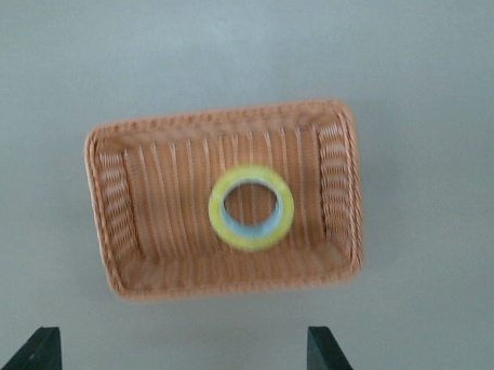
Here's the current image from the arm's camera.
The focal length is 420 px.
how far till the fingertips are even with the basket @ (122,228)
(Unit: cm) Format: JSON

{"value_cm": 41.5}

depth of the tape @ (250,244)
(Unit: cm) Format: JSON

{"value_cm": 56.1}

So if I just push forward from here, do I pass within 4 cm of the tape? Format: JSON

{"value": false}

The basket on the left side of the tool? Format: JSON

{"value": true}

